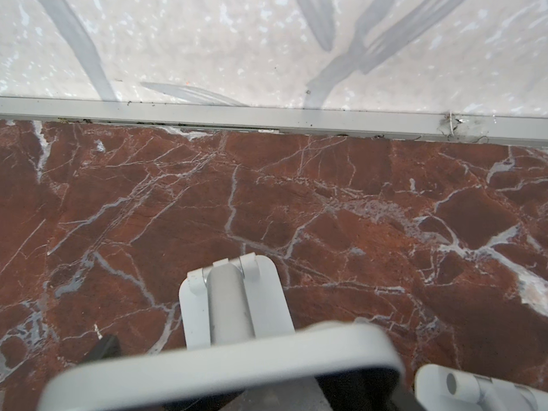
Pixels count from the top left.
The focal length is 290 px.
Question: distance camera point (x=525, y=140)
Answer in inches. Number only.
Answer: 10.2

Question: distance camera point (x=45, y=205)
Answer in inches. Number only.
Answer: 8.4

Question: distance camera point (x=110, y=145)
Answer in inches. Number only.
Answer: 9.2

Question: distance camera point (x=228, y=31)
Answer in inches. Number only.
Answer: 8.3

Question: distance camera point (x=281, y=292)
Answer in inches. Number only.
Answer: 7.3

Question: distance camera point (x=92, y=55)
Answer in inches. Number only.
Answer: 9.0

